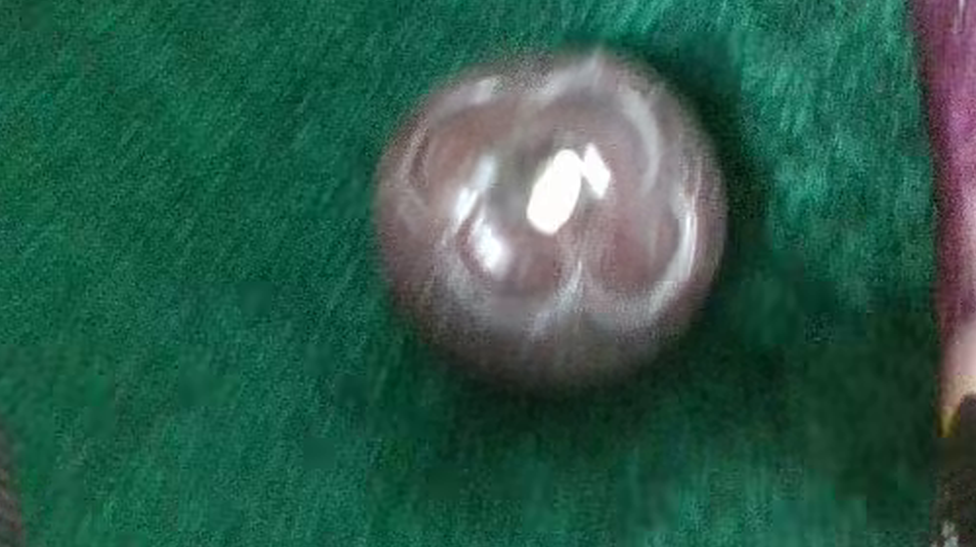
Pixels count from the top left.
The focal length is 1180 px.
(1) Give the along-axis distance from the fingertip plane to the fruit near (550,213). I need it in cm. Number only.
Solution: 6
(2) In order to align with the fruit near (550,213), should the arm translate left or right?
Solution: right
